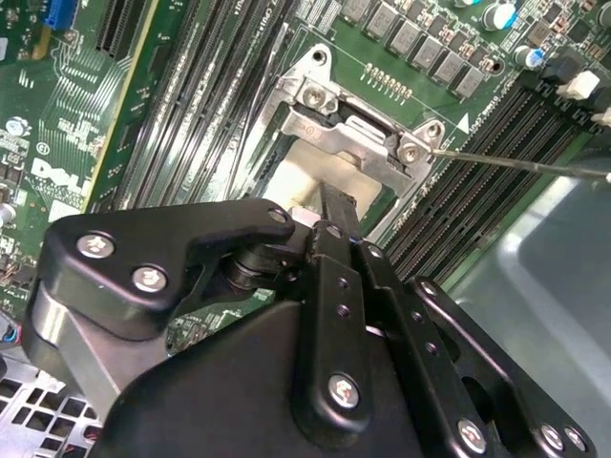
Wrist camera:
Point (44,227) is less than 3.9 in from camera, true?
no
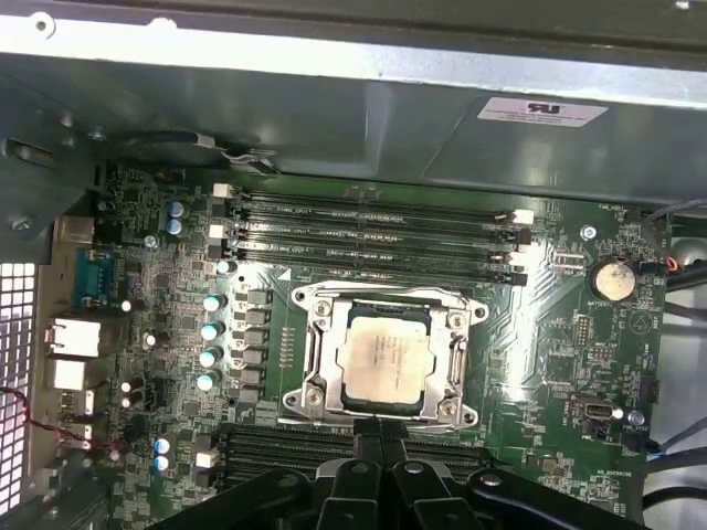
The cpu near (383,354) is less than 21 in from camera, true?
yes
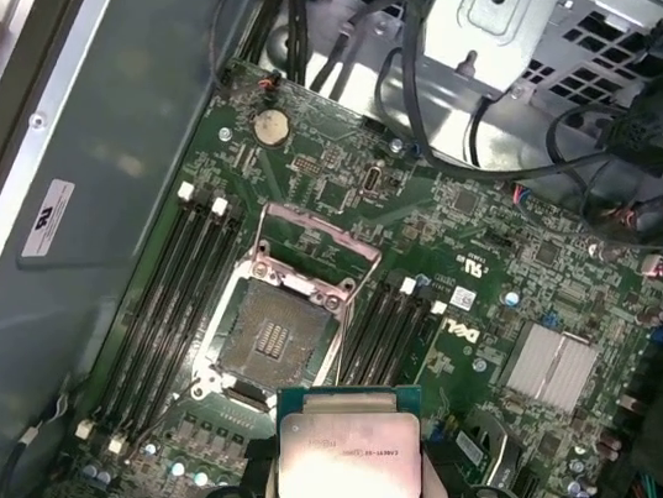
The green motherboard near (522,278) is less than 24 in from camera, true?
yes
